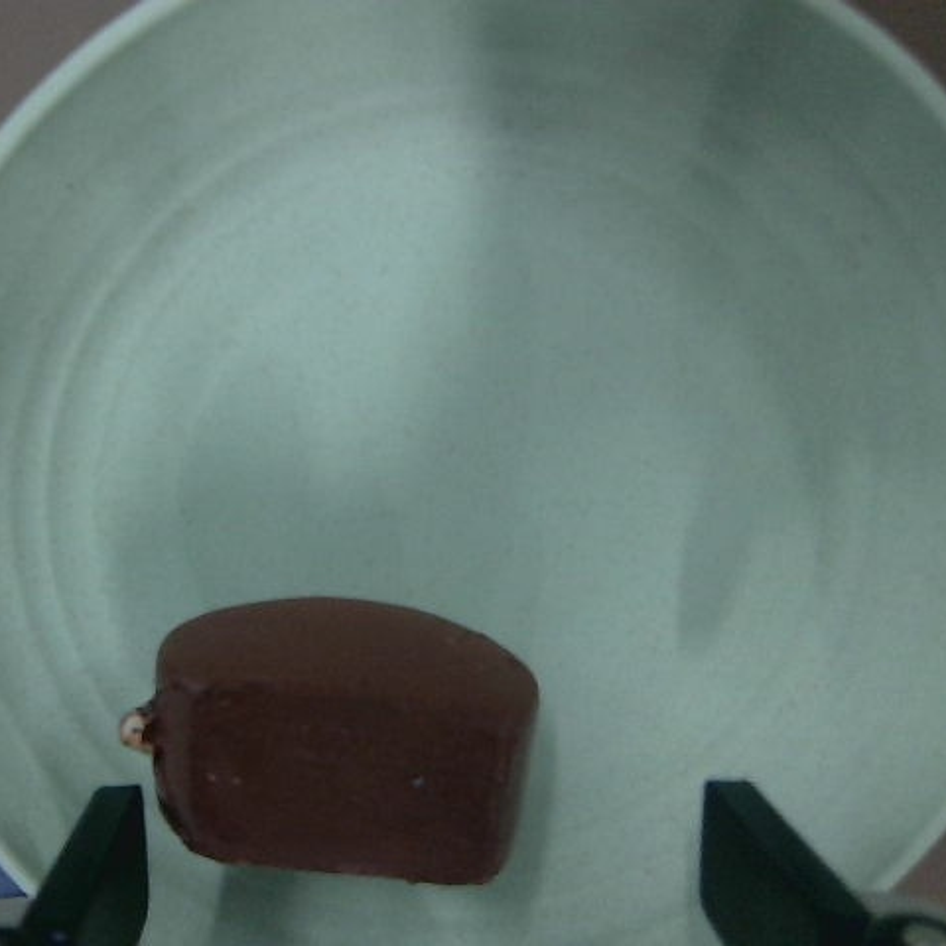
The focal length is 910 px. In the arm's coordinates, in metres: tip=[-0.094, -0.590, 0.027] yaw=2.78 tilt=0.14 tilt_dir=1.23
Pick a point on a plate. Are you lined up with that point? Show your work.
Plate: pixel (535, 324)
Where the gripper would land: (416, 803)
Offset right in the picture ≈ 0.023 m
Offset up in the picture ≈ 0.081 m
Picture right, in the arm's axes = (cos(yaw), sin(yaw)) = (cos(2.78), sin(2.78)) = (-0.935, 0.354)
Picture up, in the arm's axes = (-sin(yaw), cos(yaw)) = (-0.354, -0.935)
Move = offset right · picture right + offset up · picture up = 0.023 · (-0.935, 0.354) + 0.081 · (-0.354, -0.935) = (-0.050, -0.068) m
Target = tip + move = (-0.094, -0.590) + (-0.050, -0.068) = (-0.144, -0.658) m
Distance to move = √((-0.050)² + (-0.068)²) = 0.084 m
Lined up (within 0.02 m)? 0.084 ≥ 0.02, so no
